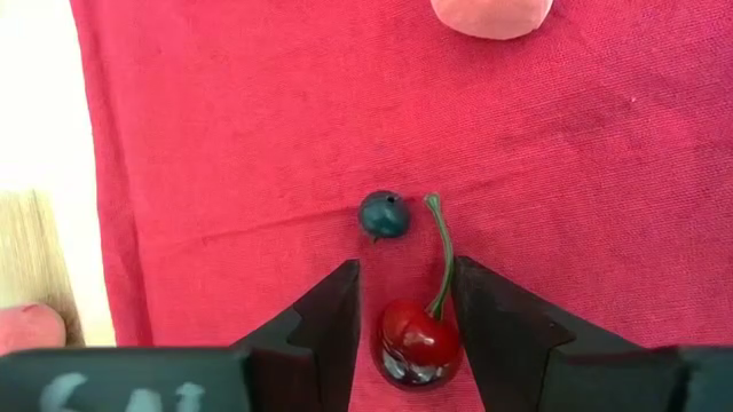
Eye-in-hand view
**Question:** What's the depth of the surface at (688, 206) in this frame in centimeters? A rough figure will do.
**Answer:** 9 cm.

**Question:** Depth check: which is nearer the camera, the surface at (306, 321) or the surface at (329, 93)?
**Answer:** The surface at (306, 321).

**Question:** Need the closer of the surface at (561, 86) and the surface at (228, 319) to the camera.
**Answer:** The surface at (561, 86).

